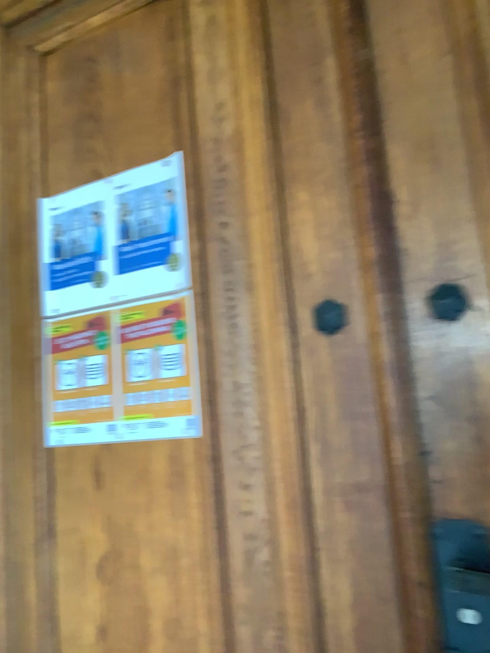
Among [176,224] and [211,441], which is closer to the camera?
[211,441]

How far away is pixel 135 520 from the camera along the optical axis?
113cm

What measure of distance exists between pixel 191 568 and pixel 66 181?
0.94 m

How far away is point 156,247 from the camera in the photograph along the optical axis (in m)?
1.18

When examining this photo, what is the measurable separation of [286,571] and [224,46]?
1.06 meters

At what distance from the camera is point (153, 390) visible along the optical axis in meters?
1.14

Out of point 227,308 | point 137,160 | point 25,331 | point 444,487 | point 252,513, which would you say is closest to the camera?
point 444,487

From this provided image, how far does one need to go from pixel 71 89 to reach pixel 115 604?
1.21m

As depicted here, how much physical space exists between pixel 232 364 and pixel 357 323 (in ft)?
0.85

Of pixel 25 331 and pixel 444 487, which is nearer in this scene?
pixel 444 487

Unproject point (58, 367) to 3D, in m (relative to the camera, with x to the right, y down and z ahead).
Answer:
(-0.44, 0.11, 1.28)

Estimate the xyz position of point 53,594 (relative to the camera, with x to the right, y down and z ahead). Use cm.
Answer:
(-43, 62, 122)

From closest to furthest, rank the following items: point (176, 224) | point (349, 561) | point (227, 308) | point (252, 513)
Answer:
point (349, 561) → point (252, 513) → point (227, 308) → point (176, 224)

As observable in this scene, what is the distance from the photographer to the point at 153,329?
1.16 m

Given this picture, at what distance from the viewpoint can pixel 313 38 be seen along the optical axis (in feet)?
3.50

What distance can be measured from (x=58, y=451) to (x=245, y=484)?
49cm

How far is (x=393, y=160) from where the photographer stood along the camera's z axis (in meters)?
0.96

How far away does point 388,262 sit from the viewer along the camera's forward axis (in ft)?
3.07

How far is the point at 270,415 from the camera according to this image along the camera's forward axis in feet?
3.31

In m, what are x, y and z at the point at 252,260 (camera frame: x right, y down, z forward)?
(0.02, -0.12, 1.08)

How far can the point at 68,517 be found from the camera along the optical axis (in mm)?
1218

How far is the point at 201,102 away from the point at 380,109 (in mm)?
390

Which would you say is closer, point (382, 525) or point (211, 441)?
point (382, 525)
